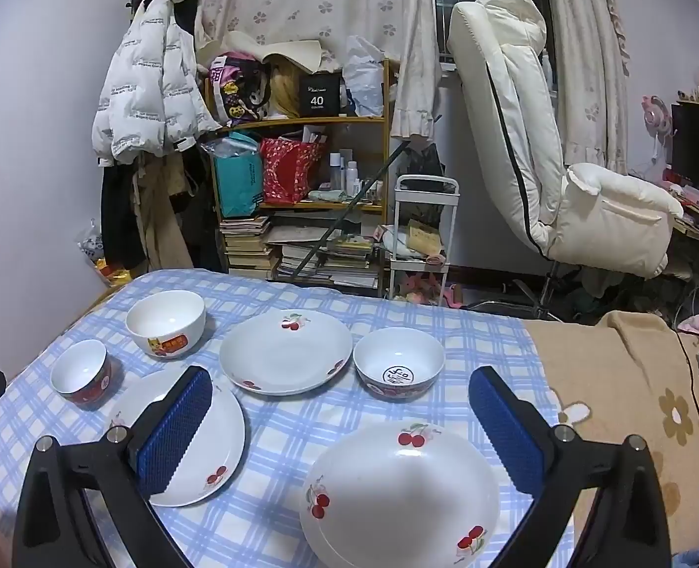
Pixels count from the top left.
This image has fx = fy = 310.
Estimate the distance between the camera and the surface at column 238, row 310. 51.6 centimetres.
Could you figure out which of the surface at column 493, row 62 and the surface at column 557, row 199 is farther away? The surface at column 557, row 199.
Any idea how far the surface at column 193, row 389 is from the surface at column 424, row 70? 108.4 centimetres.
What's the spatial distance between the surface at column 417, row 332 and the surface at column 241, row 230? 95.0 centimetres.
